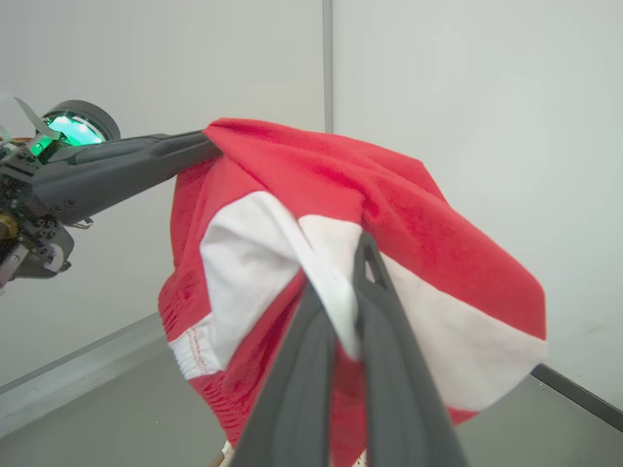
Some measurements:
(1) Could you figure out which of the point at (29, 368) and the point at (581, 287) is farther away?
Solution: the point at (29, 368)
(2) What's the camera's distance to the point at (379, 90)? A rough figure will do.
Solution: roughly 0.84 m
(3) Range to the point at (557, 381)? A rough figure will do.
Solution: roughly 0.63 m
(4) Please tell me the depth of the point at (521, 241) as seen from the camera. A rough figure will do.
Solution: roughly 0.63 m
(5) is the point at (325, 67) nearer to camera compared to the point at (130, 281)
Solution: no
